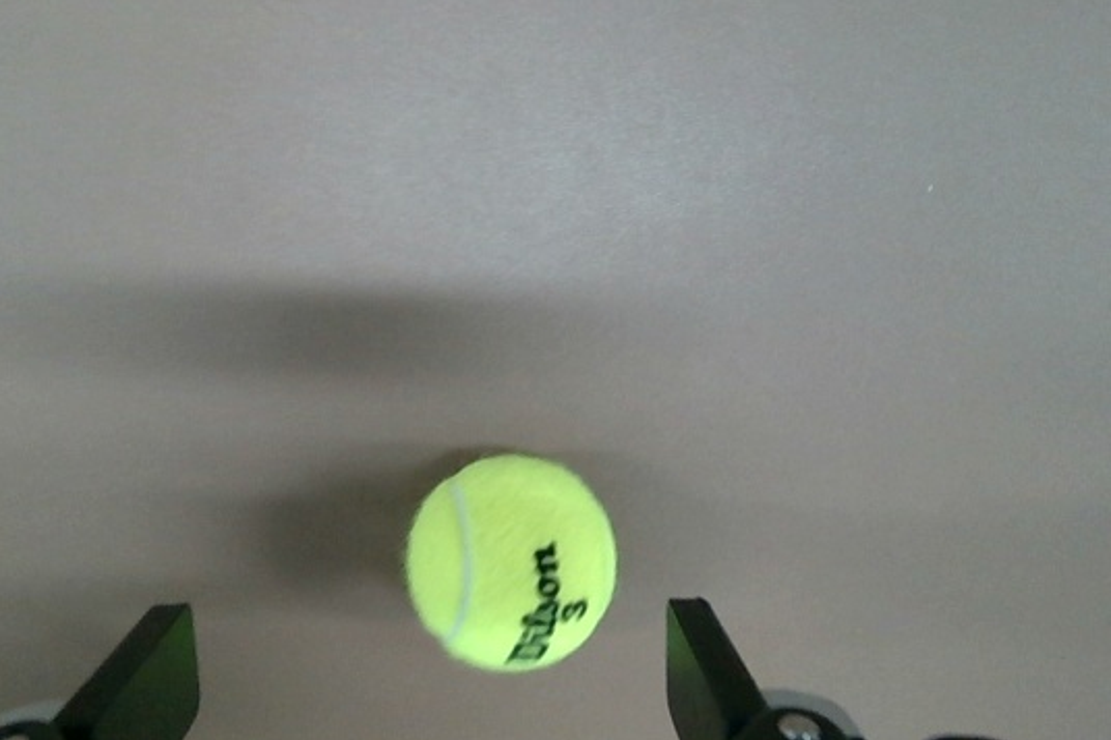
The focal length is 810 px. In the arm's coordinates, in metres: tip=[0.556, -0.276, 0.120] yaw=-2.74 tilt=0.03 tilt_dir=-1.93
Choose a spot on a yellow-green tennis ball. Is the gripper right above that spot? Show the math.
Yellow-green tennis ball: pixel (510, 544)
Going straight down, the gripper lands at: (442, 487)
Offset right in the image ≈ 0.021 m
Offset up in the image ≈ -0.012 m
Image right, in the arm's axes = (cos(yaw), sin(yaw)) = (cos(-2.74), sin(-2.74)) = (-0.920, -0.391)
Image up, in the arm's axes = (-sin(yaw), cos(yaw)) = (0.391, -0.920)
Move = offset right · image right + offset up · image up = 0.021 · (-0.920, -0.391) + (-0.012) · (0.391, -0.920) = (-0.024, 0.003) m
Goal = tip + move = (0.556, -0.276) + (-0.024, 0.003) = (0.532, -0.273) m
Distance to move = √((-0.024)² + 0.003²) = 0.024 m
Lined up (within 0.02 m)? 0.024 ≥ 0.02, so no
